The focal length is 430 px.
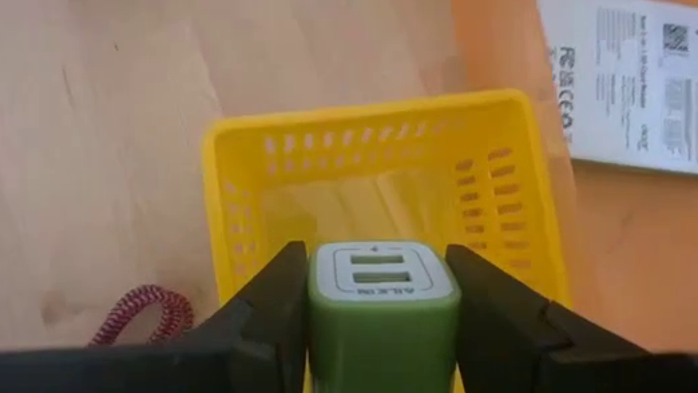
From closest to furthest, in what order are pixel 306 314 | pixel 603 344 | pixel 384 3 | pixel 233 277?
pixel 603 344 → pixel 306 314 → pixel 233 277 → pixel 384 3

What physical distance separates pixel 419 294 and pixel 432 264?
11 millimetres

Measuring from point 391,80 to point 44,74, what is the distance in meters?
0.150

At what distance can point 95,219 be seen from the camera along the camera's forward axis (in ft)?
0.579

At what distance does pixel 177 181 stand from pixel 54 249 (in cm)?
5.6

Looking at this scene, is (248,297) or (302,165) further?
(302,165)

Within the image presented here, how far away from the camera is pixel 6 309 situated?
168 millimetres

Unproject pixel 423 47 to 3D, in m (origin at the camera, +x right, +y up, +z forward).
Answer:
(0.035, 0.071, 0.209)

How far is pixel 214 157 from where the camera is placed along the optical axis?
131 mm

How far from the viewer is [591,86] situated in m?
0.205

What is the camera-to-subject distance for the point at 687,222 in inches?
8.75

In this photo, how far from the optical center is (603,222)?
21.5 cm

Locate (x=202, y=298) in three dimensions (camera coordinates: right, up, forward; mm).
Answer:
(-62, -43, 181)

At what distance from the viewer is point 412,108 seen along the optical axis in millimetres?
146

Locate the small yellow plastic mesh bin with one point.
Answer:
(395, 195)

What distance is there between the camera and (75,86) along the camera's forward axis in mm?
180

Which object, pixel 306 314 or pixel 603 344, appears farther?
pixel 306 314

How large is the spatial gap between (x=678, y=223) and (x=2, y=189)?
1.021ft
